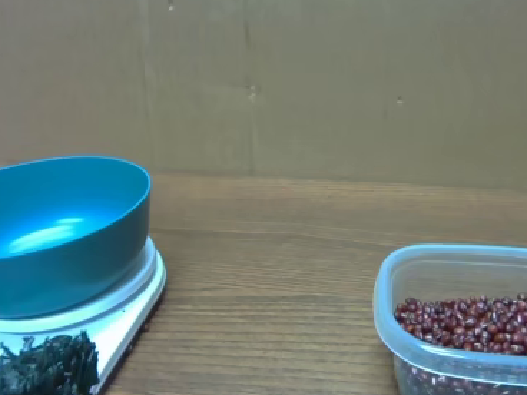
Someone facing the camera is told to glance toward the blue bowl near column 23, row 238. With 12 o'clock straight ahead, should they glance nearer 9 o'clock or 3 o'clock?
[A] 9 o'clock
[B] 3 o'clock
B
With x increasing rightward, is the step dx from the blue bowl near column 23, row 238 to the image centre positive?
[A] yes
[B] no
A
